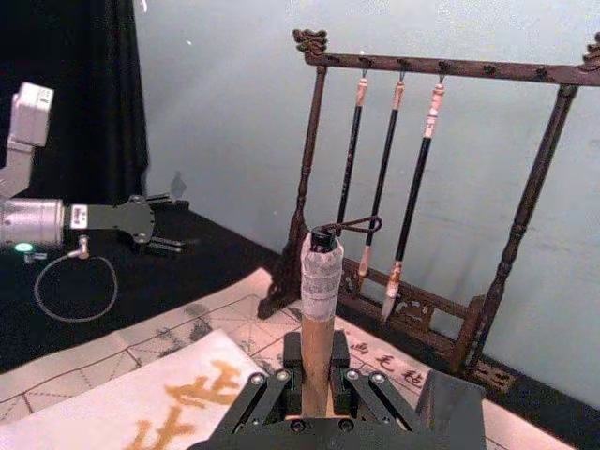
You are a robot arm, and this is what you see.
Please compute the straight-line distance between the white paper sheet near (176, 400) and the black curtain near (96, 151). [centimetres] 80.4 cm
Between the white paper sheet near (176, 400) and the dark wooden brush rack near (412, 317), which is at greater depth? The dark wooden brush rack
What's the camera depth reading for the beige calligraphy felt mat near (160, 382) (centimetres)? 38.3 cm
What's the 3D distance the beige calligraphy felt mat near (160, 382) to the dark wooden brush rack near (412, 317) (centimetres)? 28.6 cm
